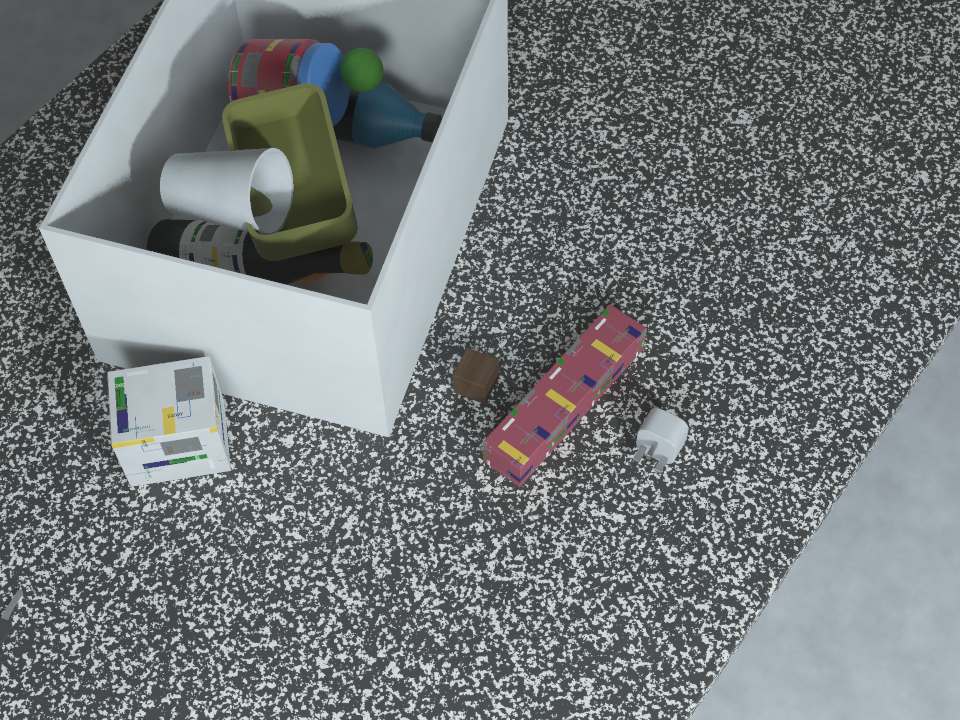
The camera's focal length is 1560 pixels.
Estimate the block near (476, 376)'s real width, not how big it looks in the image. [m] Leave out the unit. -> 0.04
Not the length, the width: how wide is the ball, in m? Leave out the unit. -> 0.04
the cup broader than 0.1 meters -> no
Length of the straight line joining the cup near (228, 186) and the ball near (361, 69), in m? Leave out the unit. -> 0.22
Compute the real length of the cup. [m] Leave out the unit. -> 0.12
